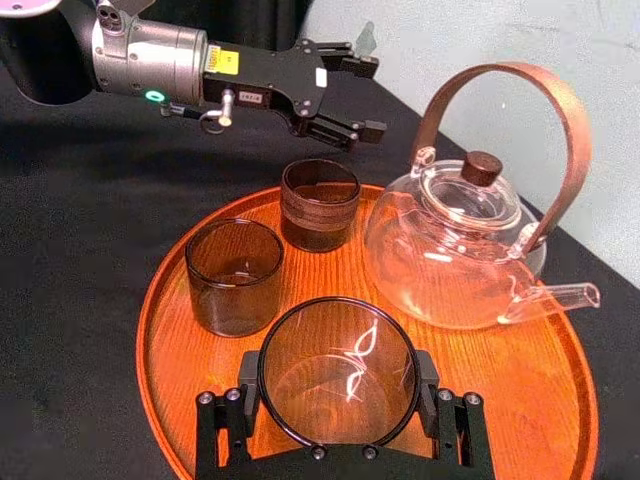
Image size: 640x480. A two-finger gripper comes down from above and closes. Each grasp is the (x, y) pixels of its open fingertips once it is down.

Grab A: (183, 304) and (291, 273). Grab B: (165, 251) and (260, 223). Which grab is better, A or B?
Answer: A

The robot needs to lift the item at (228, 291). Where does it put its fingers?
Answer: [[173, 282], [296, 275]]

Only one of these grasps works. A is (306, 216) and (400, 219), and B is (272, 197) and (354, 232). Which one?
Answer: B

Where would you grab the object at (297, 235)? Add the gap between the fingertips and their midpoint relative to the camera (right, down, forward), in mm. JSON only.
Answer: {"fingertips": [[270, 200], [366, 214]], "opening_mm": 90, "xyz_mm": [-4, -36, 365]}

